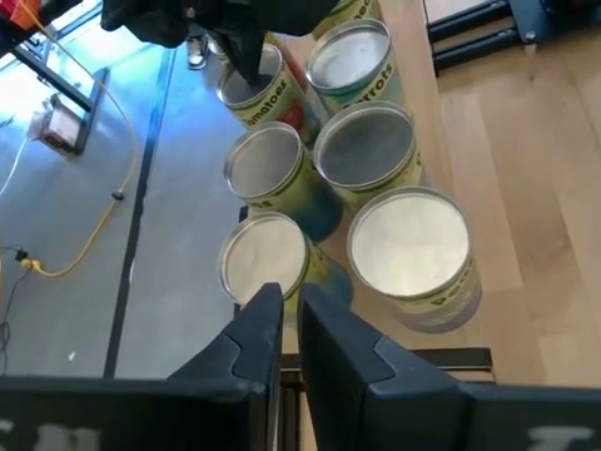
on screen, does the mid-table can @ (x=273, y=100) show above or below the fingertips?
Above.
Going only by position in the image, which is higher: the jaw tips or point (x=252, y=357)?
The jaw tips.
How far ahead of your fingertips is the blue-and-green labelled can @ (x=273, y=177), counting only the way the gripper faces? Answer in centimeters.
~20 cm.
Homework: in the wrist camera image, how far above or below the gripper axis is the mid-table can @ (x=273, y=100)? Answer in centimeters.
Up: 4 cm.
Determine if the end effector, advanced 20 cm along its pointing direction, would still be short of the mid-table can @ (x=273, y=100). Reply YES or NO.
YES.
